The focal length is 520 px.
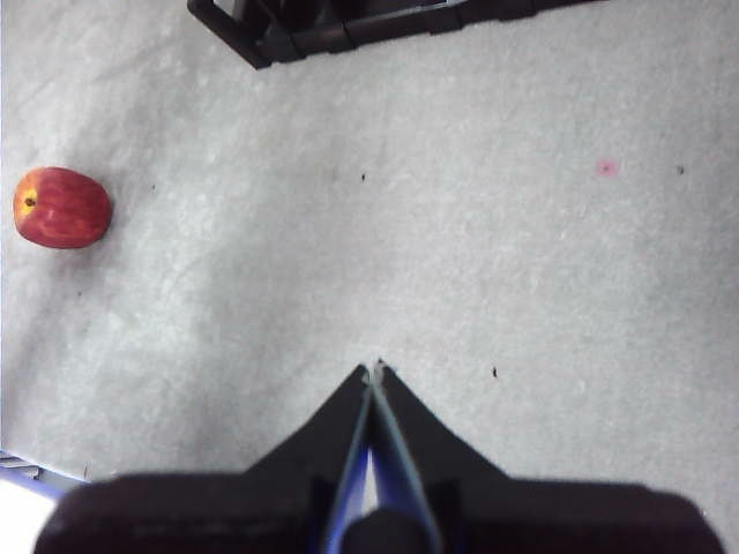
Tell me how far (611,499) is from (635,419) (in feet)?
0.791

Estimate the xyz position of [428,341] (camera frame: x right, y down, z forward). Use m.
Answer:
(0.031, 0.041, 0.325)

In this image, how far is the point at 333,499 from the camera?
7.3 centimetres

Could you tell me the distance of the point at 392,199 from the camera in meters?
0.360

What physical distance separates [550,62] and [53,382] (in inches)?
19.05

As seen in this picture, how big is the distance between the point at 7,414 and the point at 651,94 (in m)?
0.590

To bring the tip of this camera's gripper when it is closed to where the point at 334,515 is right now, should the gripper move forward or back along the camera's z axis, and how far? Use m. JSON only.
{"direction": "back", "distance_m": 0.059}

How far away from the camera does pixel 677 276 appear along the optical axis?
0.273 meters

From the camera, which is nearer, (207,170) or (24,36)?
(207,170)

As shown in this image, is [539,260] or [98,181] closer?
[539,260]

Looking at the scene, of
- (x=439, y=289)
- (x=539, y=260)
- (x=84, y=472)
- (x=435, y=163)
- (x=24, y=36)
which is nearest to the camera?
(x=539, y=260)

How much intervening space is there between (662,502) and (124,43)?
0.629m

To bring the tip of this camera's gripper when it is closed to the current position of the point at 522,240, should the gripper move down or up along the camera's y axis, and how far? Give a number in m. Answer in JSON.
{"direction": "up", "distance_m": 0.047}

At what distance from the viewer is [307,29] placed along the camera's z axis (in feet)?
1.300

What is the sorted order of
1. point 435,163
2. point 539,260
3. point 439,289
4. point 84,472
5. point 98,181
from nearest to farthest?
1. point 539,260
2. point 439,289
3. point 435,163
4. point 84,472
5. point 98,181

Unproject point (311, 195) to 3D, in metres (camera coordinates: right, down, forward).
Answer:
(-0.051, -0.060, 0.391)

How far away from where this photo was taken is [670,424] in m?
0.260

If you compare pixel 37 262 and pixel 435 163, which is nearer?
pixel 435 163

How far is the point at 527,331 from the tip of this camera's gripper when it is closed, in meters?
0.187

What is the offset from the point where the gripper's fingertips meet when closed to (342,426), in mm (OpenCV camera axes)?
(-6, 2, -39)

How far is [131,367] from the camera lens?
431 mm

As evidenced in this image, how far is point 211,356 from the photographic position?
0.397 metres

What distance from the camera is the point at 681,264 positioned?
273mm

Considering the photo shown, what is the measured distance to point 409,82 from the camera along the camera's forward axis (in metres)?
0.375

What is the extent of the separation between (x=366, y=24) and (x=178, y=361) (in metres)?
0.292

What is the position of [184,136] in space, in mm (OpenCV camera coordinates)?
(-174, -124, 468)

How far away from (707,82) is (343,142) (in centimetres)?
23.1
